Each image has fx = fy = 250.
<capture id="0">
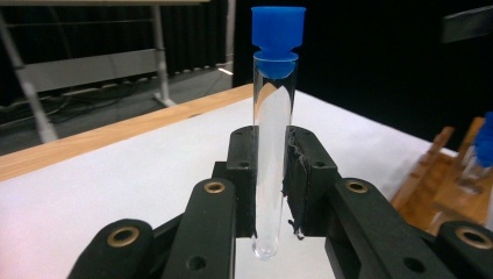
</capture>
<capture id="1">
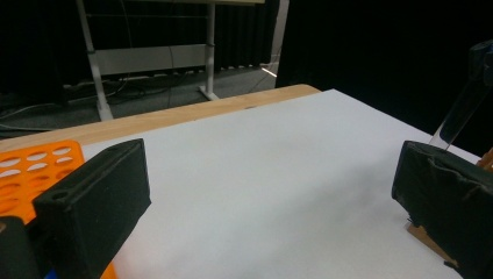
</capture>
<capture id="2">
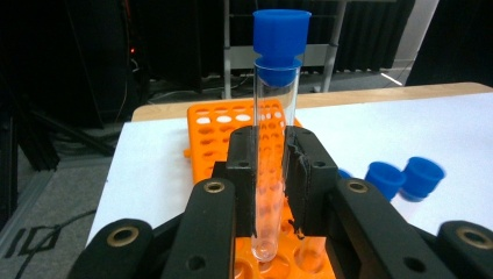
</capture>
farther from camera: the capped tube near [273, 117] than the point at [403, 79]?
no
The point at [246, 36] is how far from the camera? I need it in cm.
184.9cm
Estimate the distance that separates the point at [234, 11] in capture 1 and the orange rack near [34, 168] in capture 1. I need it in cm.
227.4cm
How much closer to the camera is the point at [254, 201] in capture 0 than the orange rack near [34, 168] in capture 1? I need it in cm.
17.6cm
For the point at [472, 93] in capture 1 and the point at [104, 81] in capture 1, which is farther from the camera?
the point at [104, 81] in capture 1
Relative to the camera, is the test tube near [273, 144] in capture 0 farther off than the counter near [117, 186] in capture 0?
no
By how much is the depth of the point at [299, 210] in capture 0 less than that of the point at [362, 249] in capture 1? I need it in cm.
19.1cm
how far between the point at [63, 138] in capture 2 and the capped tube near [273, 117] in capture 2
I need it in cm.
151.8cm
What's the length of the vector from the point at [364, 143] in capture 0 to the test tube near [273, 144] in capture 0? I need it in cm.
41.5cm
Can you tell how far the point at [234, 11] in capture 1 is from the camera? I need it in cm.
221.4cm
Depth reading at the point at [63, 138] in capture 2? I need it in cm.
127.0cm
